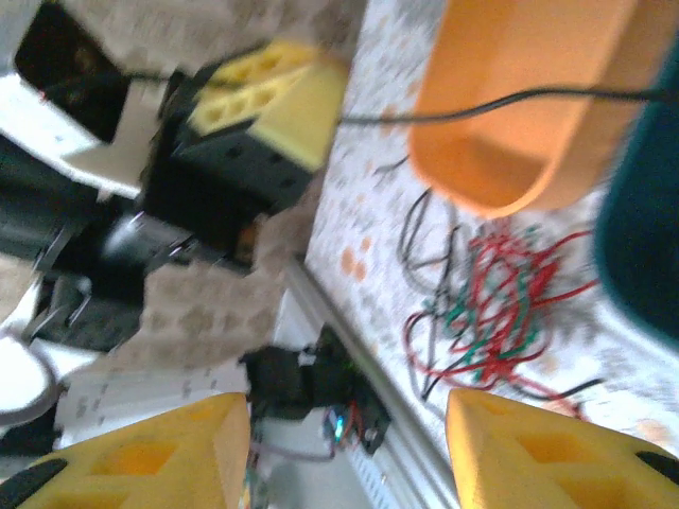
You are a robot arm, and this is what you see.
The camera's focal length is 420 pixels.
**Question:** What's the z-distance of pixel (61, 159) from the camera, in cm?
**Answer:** 17.2

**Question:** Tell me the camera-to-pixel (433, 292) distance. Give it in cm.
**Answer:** 42.8

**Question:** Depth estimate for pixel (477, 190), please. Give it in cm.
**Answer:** 34.0

